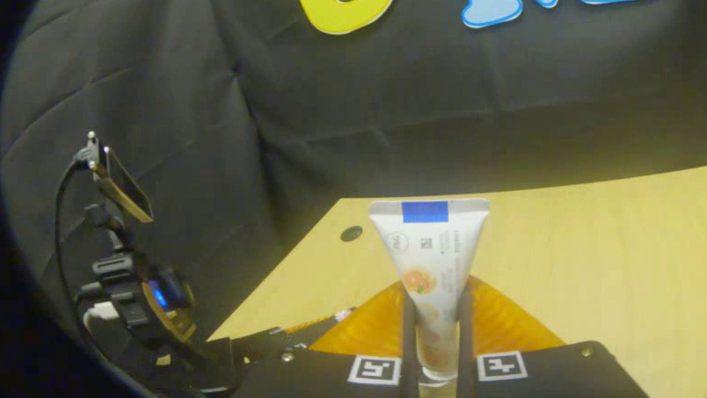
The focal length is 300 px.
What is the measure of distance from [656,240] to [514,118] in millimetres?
365

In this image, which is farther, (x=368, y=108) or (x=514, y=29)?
(x=368, y=108)

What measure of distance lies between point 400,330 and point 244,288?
99.1 cm

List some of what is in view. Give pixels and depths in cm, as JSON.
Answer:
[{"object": "tube", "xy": [429, 275], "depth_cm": 11.5}]

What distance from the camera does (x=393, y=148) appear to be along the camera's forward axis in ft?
2.324

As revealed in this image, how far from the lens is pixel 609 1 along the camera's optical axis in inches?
8.26

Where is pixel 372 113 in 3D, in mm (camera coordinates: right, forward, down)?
(41, 682, -232)

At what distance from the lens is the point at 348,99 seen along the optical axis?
0.698m

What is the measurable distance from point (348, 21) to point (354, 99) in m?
0.221

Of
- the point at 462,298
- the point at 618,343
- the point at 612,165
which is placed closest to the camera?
the point at 462,298

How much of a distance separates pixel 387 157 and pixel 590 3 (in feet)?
1.976

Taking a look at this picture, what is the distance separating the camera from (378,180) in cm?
80.5

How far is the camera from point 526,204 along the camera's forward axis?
0.485 m

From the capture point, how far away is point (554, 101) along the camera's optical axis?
398 mm

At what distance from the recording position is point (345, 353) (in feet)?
0.271

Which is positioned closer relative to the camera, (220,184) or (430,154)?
(430,154)

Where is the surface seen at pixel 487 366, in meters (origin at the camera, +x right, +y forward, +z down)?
(0.033, 0.066, 0.057)

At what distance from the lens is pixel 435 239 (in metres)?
0.108
